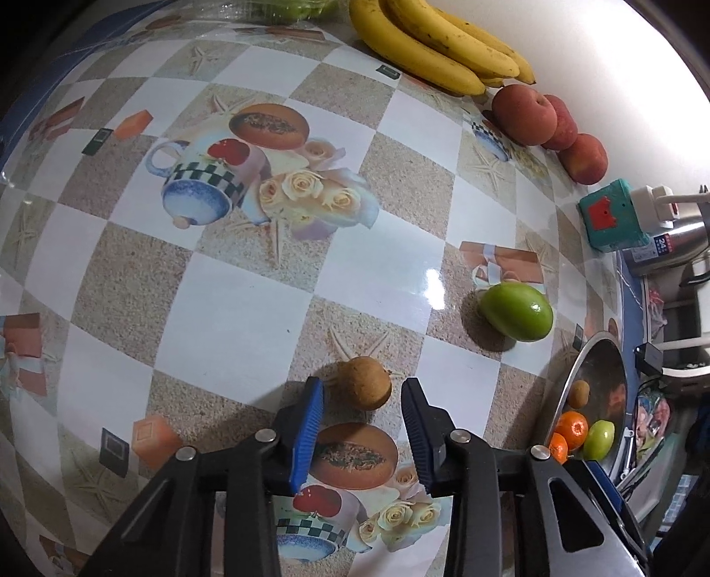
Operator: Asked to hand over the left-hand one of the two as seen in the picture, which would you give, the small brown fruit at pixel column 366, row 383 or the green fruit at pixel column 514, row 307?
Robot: the small brown fruit
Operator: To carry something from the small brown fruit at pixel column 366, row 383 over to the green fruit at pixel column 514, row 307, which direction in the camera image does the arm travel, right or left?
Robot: right
